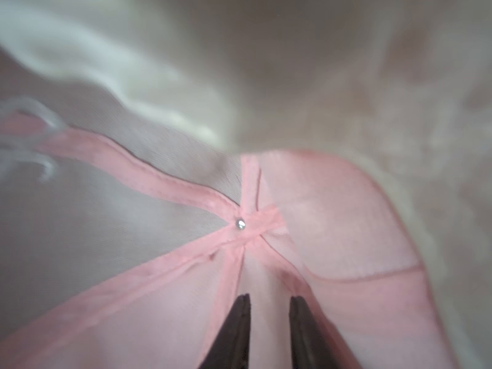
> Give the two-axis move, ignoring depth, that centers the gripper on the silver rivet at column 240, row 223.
Left by 1.9 cm / up by 1.0 cm.
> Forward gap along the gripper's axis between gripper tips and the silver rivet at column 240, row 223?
~4.4 cm.
